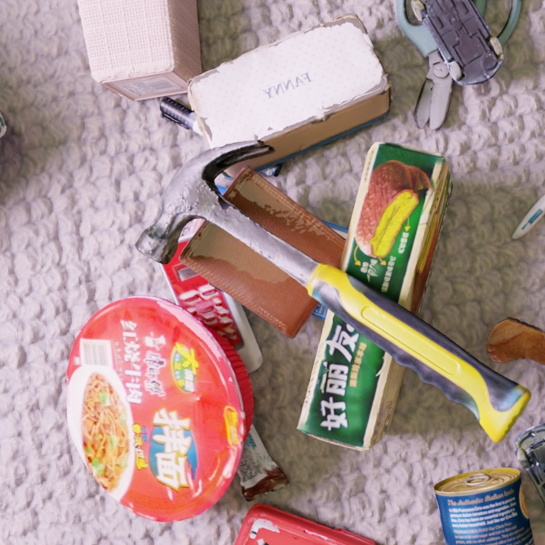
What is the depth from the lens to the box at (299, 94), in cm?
66.3
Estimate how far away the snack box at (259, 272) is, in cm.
68.5
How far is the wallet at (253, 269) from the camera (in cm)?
64.4
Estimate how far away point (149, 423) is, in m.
0.617
